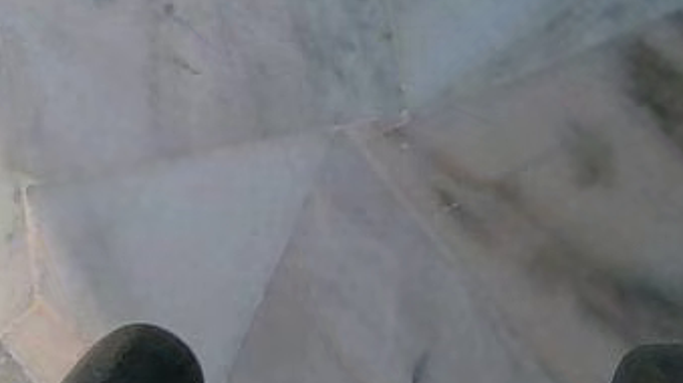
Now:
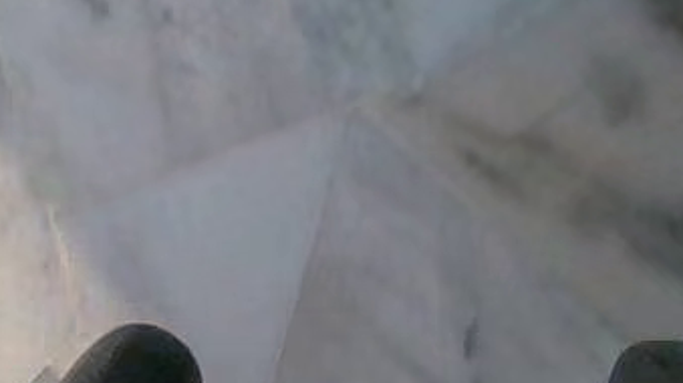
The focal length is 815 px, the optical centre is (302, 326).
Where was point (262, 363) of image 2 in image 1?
[215, 365]
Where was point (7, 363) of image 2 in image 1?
out of view
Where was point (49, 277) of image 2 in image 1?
[12, 249]
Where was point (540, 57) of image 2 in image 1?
[523, 112]
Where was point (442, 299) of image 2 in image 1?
[398, 327]
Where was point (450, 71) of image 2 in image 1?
[436, 111]
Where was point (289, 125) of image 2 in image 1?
[274, 137]
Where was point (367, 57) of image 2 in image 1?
[360, 84]
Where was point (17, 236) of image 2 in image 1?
out of view
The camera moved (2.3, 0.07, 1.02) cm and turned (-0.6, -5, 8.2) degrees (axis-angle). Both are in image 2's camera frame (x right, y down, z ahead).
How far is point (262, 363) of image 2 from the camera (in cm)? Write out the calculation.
Same point in image 1: (215, 365)
Lens distortion: small
Without the rotation = (215, 365) rotated by (0.6, 5, -8.2) degrees = (292, 363)
Disparity in x = 292 - 262 = 30 px
Pixels from centre = 292 - 302 = -10 px
Depth = (focal length * move right - pixels from centre * move ahead) / disparity = (815 * 2.3 - (-10) * 1.02) / 30 = (1874.5 - (-10.2)) / 30 = 1884.7 / 30 = 62.8 cm
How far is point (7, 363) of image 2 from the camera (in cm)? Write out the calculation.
Same point in image 1: out of view, so can't triangulate
Depth ≈ 66.0 cm
